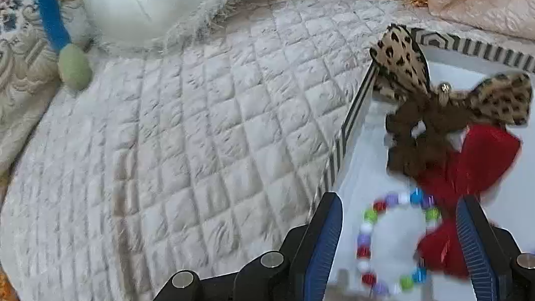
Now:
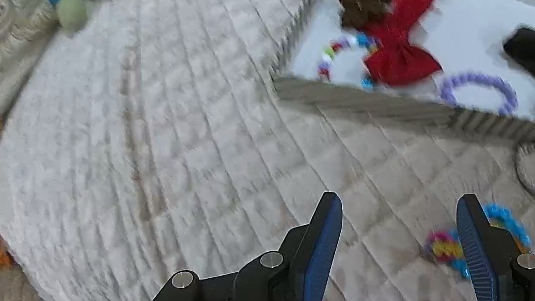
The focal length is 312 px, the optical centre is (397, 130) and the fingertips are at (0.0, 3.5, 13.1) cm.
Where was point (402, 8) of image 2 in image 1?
[476, 156]
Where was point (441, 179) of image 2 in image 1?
out of view
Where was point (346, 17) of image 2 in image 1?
[395, 155]
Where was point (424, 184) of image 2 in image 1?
out of view
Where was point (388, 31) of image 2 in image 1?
[452, 188]
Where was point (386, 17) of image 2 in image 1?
[450, 164]
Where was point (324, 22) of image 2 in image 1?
[365, 156]
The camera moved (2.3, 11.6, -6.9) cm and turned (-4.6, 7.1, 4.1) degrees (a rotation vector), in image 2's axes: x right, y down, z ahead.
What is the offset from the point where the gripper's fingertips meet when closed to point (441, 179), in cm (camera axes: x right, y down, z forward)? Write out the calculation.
In image 1: out of view, so can't triangulate
Depth by eye ~ 23.6 cm
Right of the camera = (x - centre x) * depth / focal length = (441 - 397) * 23.6 / 312 = 3.3 cm
Down from the camera = (y - centre y) * depth / focal length = (179 - 130) * 23.6 / 312 = 3.7 cm
From the fingertips = (right, down, depth) - fingertips = (3.3, 3.7, 23.6) - (0.0, 3.5, 13.1) = (3.3, 0.2, 10.5) cm
Is that point where the fingertips would close? no
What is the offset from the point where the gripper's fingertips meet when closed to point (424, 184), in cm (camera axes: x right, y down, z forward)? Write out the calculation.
In image 1: out of view, so can't triangulate
Depth by eye ~ 23.2 cm
Right of the camera = (x - centre x) * depth / focal length = (424 - 397) * 23.2 / 312 = 2.0 cm
Down from the camera = (y - centre y) * depth / focal length = (184 - 130) * 23.2 / 312 = 4.0 cm
From the fingertips = (right, down, depth) - fingertips = (2.0, 4.0, 23.2) - (0.0, 3.5, 13.1) = (2.0, 0.5, 10.1) cm
Is that point where the fingertips would close? no
